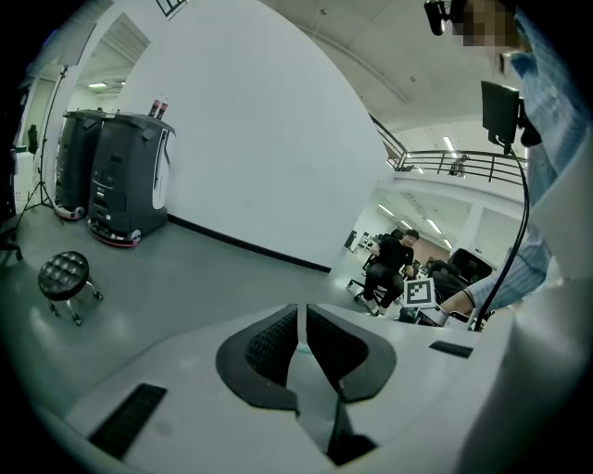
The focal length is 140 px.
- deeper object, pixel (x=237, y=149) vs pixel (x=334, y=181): pixel (x=334, y=181)
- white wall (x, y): (x=259, y=139)
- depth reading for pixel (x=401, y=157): 3.50 m
